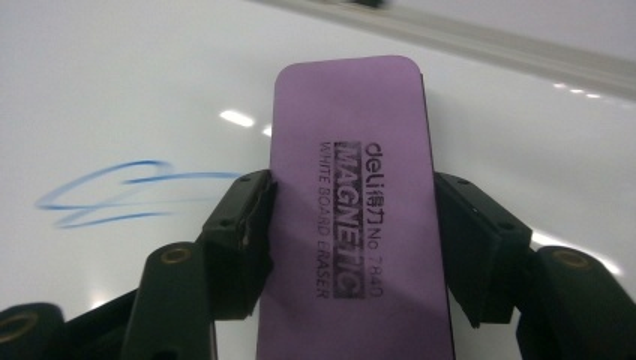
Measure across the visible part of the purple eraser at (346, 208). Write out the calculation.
Actual size: about 4.1 cm
Edges: (275, 208), (435, 208)
Size in pixels = 435 - 275 = 160 px
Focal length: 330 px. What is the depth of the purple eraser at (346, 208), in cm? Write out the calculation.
Distance = focal length * actual size / size in pixels = 330 * 4.1 / 160 = 8.5 cm
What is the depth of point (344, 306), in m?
0.077
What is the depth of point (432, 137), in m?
0.131
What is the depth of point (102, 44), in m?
0.169
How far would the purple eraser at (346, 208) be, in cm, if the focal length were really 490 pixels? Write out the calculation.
Distance = focal length * actual size / size in pixels = 490 * 4.1 / 160 = 12.6 cm
